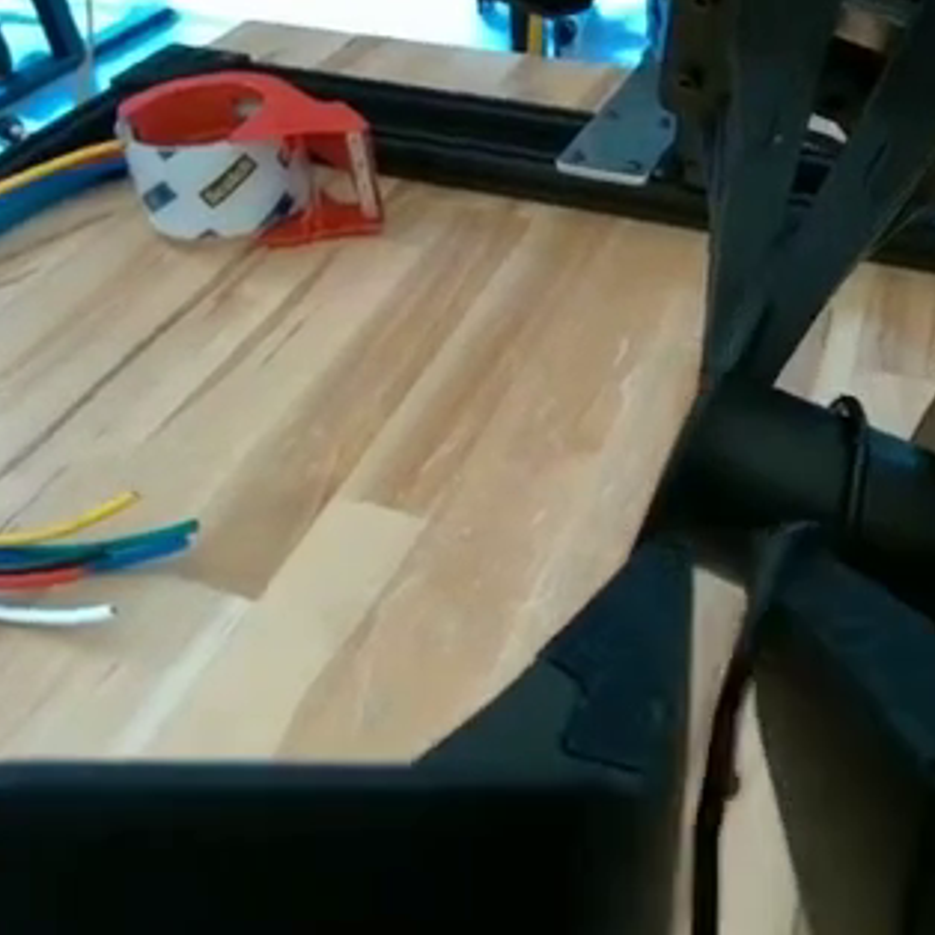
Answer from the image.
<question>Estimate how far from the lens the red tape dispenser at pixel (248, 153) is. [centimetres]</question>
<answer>47.6 centimetres</answer>
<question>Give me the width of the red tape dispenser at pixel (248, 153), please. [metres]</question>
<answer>0.121 metres</answer>
